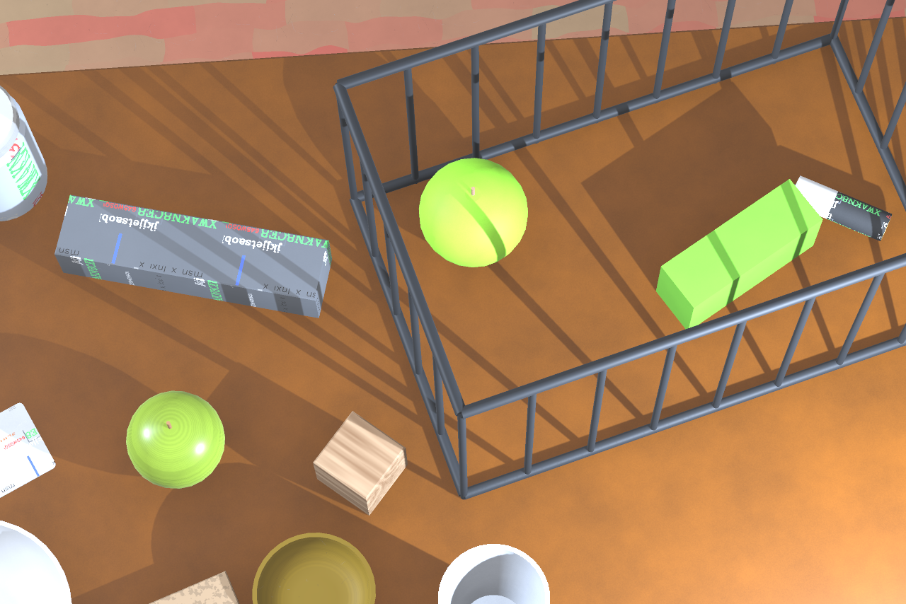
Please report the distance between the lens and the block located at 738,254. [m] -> ~1.62 m.
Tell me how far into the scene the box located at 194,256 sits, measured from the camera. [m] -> ~1.64 m.
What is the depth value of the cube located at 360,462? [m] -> ~1.58 m.
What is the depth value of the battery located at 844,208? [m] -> ~1.66 m.
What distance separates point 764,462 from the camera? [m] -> ~1.62 m.
